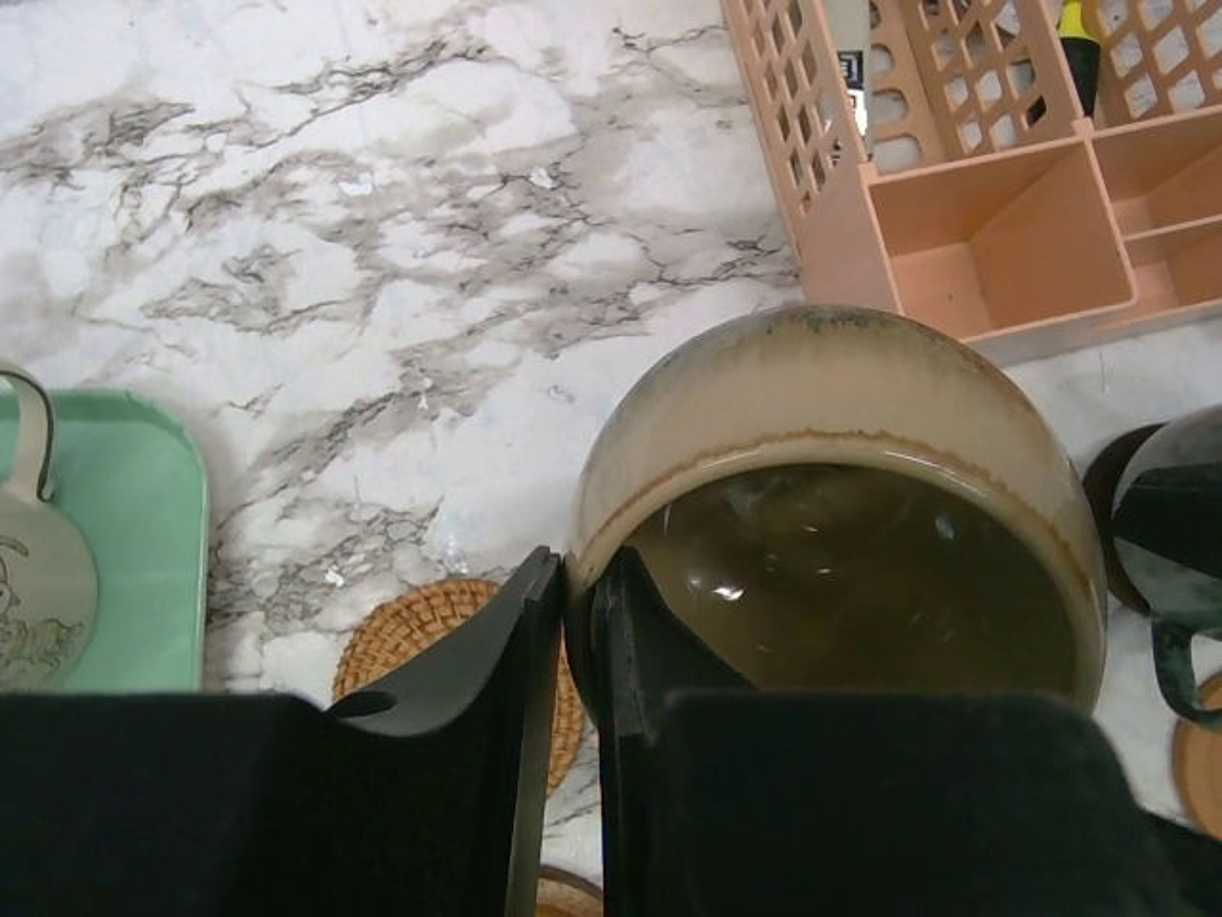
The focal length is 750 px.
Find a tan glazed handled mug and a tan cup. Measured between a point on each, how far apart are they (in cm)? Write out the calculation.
Tan glazed handled mug: at (863, 400), depth: about 11.1 cm
Tan cup: at (787, 386), depth: about 11.6 cm
Difference across the image: about 1.1 cm
Depth difference = 11.6 - 11.1 = 0.5 cm
Total distance = sqrt(difference across the image^2 + depth difference^2) = sqrt(1.1^2 + 0.5^2) = 1.2 cm
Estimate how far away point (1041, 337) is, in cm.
27.9
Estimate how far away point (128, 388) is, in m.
0.335
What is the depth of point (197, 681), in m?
0.308
